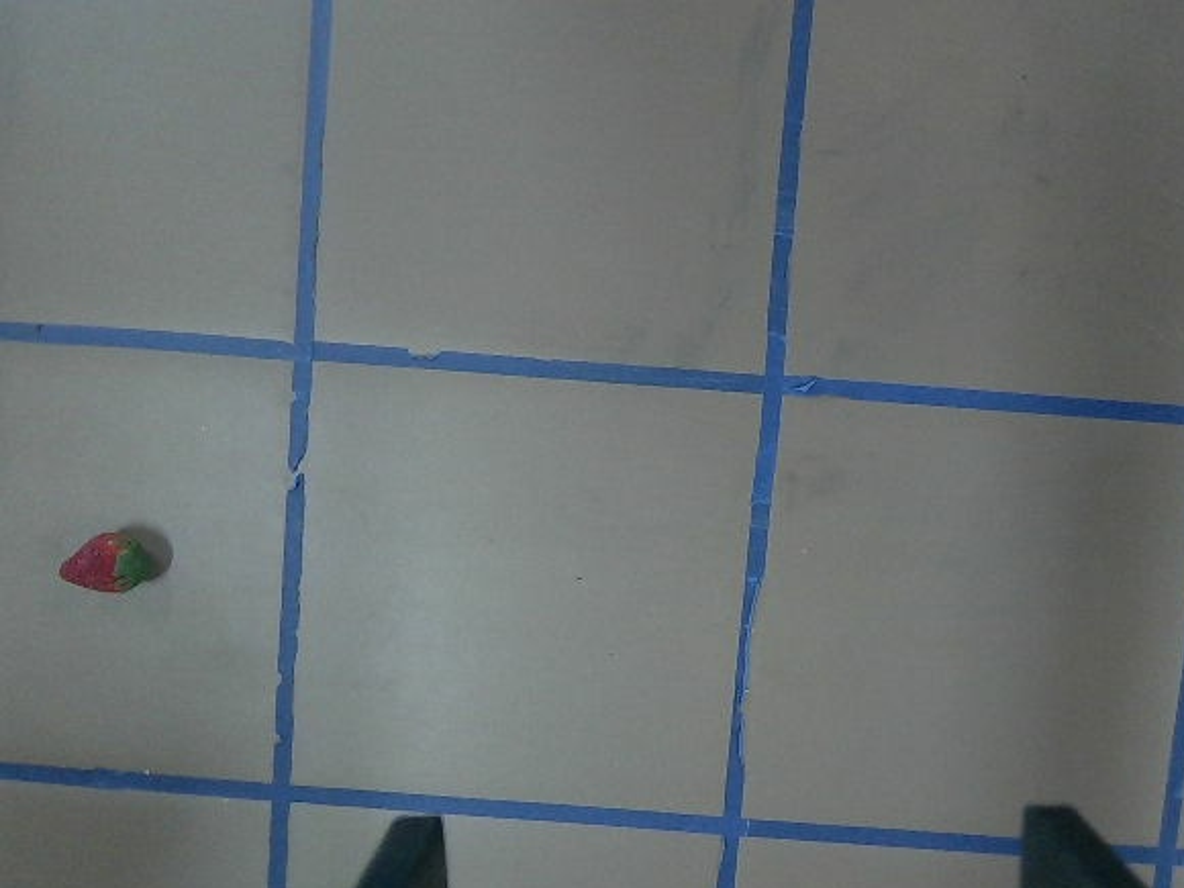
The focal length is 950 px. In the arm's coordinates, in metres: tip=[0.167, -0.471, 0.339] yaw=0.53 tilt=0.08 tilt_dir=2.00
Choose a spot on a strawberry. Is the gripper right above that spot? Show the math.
Strawberry: at (111, 562)
Going straight down, the gripper lands at: (682, 590)
Offset right in the image ≈ -0.283 m
Offset up in the image ≈ 0.023 m
Image right, in the arm's axes = (cos(yaw), sin(yaw)) = (cos(0.53), sin(0.53)) = (0.863, 0.506)
Image up, in the arm's axes = (-sin(yaw), cos(yaw)) = (-0.506, 0.863)
Move = offset right * image right + offset up * image up = -0.283 * (0.863, 0.506) + 0.023 * (-0.506, 0.863) = (-0.256, -0.123) m
New position = tip + move = (0.167, -0.471) + (-0.256, -0.123) = (-0.089, -0.594) m
Length of the move = sqrt((-0.256)^2 + (-0.123)^2) = 0.284 m
Lined up (within 0.02 m)? 0.284 >= 0.02, so no
